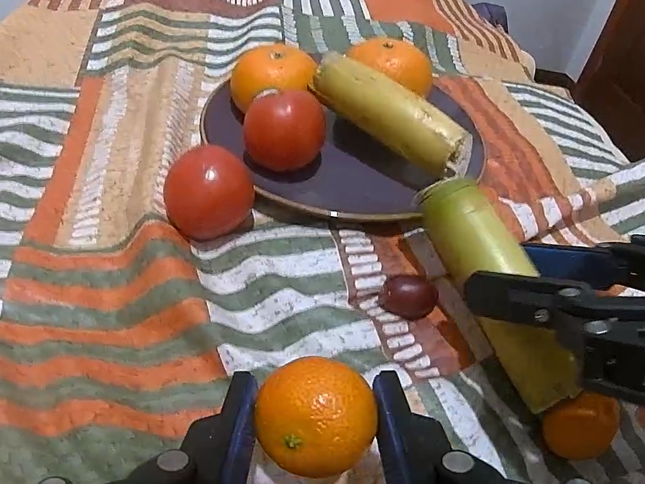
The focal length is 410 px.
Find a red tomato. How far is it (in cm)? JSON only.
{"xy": [207, 186], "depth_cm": 18.7}
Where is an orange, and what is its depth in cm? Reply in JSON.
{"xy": [315, 410], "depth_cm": 9.9}
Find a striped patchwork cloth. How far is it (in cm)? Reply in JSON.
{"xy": [16, 319], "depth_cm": 15.9}
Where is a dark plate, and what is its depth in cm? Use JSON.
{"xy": [356, 180], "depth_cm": 24.8}
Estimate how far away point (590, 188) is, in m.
0.237
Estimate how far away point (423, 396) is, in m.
0.161
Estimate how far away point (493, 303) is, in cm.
14.8
